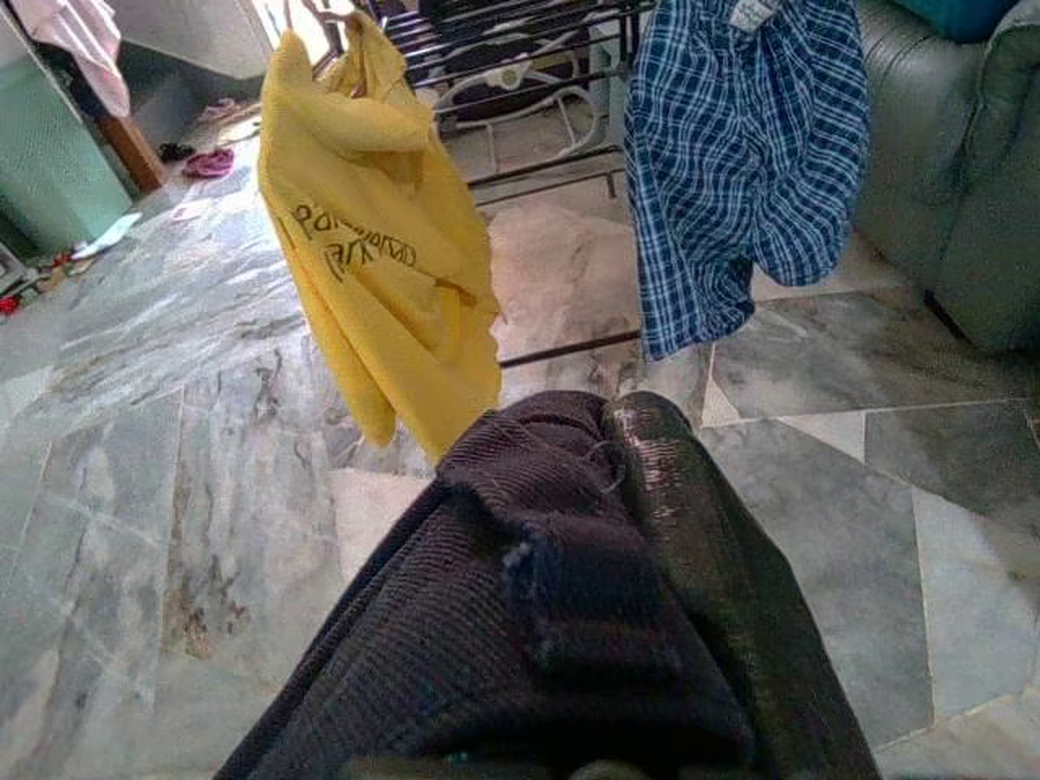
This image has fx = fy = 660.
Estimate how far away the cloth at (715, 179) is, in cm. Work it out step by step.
True span ≈ 22.1 cm
Edge pixels: (629, 179), (860, 179)
Span in the image = 860 - 629 = 231 px
Distance = focal length · true span / span in the image = 660 · 22.1 / 231 = 63.1 cm
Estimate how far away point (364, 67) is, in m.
0.593
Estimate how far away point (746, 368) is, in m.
1.143
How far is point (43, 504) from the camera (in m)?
1.287
